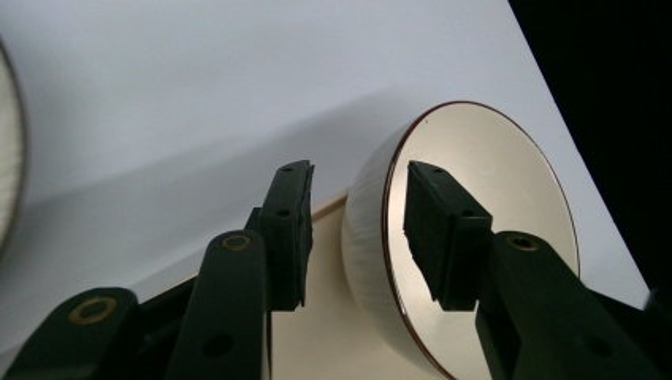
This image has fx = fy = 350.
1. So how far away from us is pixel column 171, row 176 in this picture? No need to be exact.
14 cm
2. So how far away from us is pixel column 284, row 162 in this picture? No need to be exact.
17 cm
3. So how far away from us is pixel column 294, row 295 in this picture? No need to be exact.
9 cm
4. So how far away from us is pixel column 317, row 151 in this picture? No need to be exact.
18 cm
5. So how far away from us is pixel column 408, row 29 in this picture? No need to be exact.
23 cm
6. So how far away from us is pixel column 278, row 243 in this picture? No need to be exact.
8 cm
